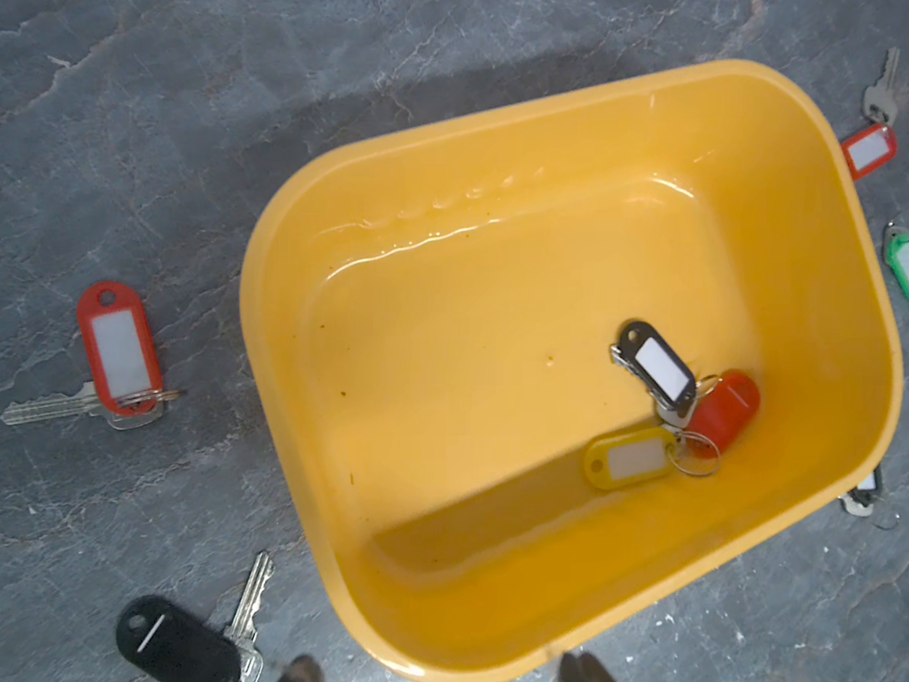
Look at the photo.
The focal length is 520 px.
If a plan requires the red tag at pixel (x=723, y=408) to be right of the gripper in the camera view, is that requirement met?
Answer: yes
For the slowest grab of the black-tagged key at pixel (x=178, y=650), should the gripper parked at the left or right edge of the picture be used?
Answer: right
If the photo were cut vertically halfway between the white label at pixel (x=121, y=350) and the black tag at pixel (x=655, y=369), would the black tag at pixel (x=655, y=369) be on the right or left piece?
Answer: right
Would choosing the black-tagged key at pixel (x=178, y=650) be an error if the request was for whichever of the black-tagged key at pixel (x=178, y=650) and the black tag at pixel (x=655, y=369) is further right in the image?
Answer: yes
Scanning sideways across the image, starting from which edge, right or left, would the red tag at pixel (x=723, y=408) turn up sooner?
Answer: right
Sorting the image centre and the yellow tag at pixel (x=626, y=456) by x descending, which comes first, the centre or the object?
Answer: the object
